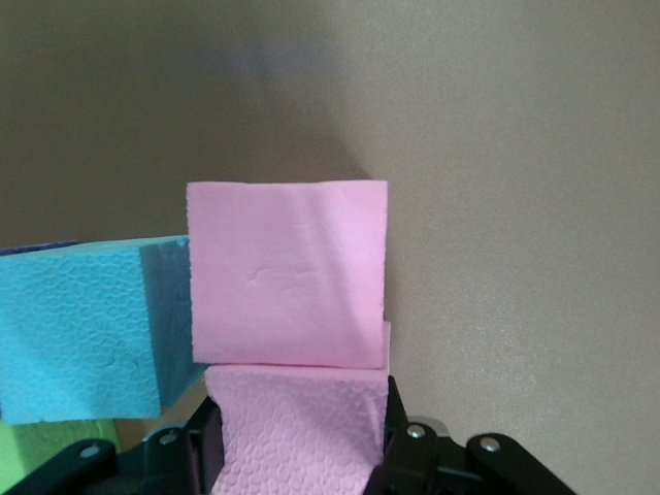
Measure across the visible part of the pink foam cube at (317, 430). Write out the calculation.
True size ≈ 5.1 cm
Opposite edges: (223, 430), (383, 430)
Apparent size = 383 - 223 = 160 px
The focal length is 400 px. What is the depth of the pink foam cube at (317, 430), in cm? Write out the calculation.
Depth = focal length × true size / apparent size = 400 × 5.1 / 160 = 12.7 cm
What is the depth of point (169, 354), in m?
0.14
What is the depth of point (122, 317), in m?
0.13
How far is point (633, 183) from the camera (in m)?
0.17
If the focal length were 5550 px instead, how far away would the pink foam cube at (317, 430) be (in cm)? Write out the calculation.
Depth = focal length × true size / apparent size = 5550 × 5.1 / 160 = 176.9 cm
